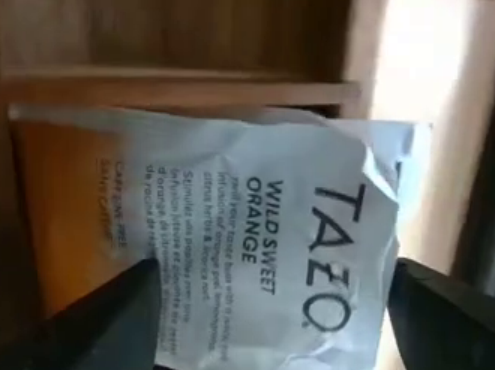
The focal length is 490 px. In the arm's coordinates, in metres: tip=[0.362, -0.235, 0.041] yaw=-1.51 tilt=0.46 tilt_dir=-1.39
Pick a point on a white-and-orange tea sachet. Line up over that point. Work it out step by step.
White-and-orange tea sachet: pixel (264, 288)
Spot straight below the gripper: (285, 286)
Error right in the image ≈ -0.009 m
Error up in the image ≈ 0.004 m
Image right, in the arm's axes = (cos(yaw), sin(yaw)) = (cos(-1.51), sin(-1.51)) = (0.061, -0.998)
Image up, in the arm's axes = (-sin(yaw), cos(yaw)) = (0.998, 0.061)
Move = error right · image right + error up · image up = -0.009 · (0.061, -0.998) + 0.004 · (0.998, 0.061) = (0.003, 0.009) m
New position = tip + move = (0.362, -0.235) + (0.003, 0.009) = (0.365, -0.226) m
Distance to move = √(0.003² + 0.009²) = 0.009 m
Lined up to begin with (within 0.02 m)? 0.009 < 0.02, so yes
